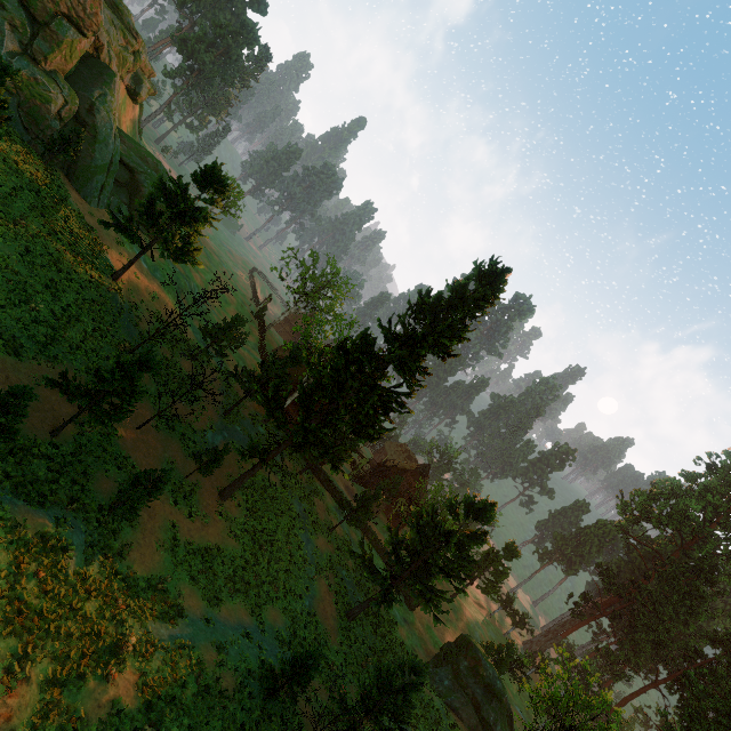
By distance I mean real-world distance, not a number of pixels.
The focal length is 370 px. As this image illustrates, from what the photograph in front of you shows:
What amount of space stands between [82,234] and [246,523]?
2366 centimetres

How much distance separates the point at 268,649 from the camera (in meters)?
20.0

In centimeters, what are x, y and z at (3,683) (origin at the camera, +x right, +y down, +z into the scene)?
(-992, 873, 1003)

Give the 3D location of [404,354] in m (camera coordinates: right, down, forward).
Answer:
(2.38, -0.66, 22.11)

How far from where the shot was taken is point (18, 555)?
482 inches

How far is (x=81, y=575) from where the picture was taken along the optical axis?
14.0 m

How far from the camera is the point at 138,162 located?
124 feet

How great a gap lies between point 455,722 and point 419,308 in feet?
97.3

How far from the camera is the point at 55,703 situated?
1088cm

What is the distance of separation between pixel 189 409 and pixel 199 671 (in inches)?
670

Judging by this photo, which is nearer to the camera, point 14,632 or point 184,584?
point 14,632

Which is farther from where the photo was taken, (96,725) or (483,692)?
(483,692)

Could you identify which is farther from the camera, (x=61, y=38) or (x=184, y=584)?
(x=61, y=38)

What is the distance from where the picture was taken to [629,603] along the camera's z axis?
5144 cm

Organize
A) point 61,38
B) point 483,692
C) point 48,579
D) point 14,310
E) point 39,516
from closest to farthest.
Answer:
point 48,579, point 39,516, point 14,310, point 61,38, point 483,692

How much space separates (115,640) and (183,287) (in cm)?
3507

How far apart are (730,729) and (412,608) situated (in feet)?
82.5

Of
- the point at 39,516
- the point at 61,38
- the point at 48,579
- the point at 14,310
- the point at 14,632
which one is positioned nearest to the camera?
the point at 14,632

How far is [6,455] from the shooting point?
14359mm

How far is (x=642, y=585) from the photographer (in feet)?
157

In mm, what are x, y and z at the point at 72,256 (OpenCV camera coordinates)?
(-18962, -7060, 23656)

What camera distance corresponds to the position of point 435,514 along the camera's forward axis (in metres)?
27.0

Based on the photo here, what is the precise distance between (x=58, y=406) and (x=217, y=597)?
13166 millimetres
